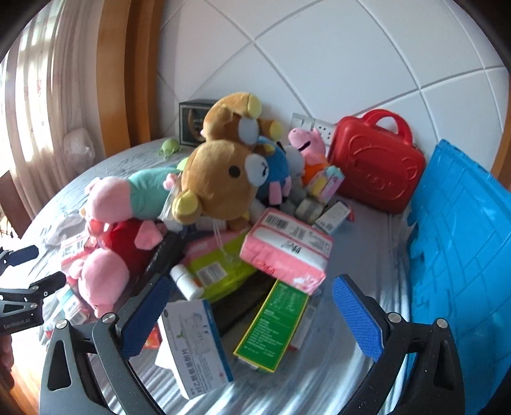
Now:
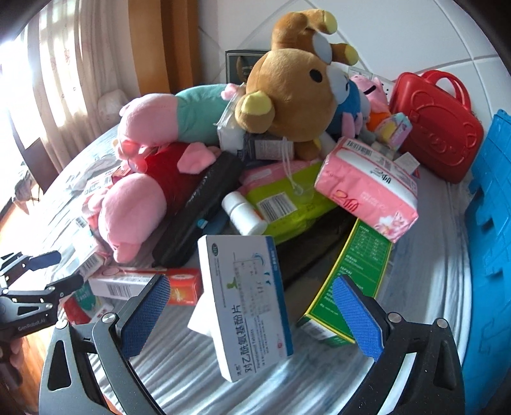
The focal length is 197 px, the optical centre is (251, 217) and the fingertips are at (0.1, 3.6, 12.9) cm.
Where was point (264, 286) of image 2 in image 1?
[204, 334]
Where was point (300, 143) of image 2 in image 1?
[229, 220]
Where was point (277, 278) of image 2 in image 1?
[213, 328]
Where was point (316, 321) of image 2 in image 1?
[243, 358]
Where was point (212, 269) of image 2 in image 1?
[166, 326]
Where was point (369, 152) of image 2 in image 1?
[285, 224]
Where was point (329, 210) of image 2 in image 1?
[255, 272]
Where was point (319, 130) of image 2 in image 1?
[241, 211]
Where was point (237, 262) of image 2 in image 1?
[182, 320]
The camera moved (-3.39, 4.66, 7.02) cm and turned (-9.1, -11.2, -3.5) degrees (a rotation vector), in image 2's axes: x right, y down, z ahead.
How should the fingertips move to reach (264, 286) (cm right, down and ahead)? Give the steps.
Match in image 1: (204, 334)
Lens distortion: too large to triangulate
Depth: about 16.5 cm
Right of the camera: about 1.2 cm
Down from the camera: about 6.0 cm
From the fingertips = (right, down, depth) - fingertips = (1.2, 6.0, 16.5) - (0.1, 3.6, 12.9) = (1.1, 2.4, 3.6) cm
Would the fingertips close on that exact spot? no
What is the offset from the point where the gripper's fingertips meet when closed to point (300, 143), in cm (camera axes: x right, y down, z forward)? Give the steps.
Match in image 1: (229, 220)
Lens distortion: too large to triangulate
Depth: about 23.4 cm
Right of the camera: about 6.3 cm
Down from the camera: about -9.4 cm
From the fingertips = (right, down, depth) - fingertips = (6.3, -9.4, 23.4) - (0.1, 3.6, 12.9) = (6.2, -13.0, 10.5) cm
Would the fingertips close on that exact spot? no
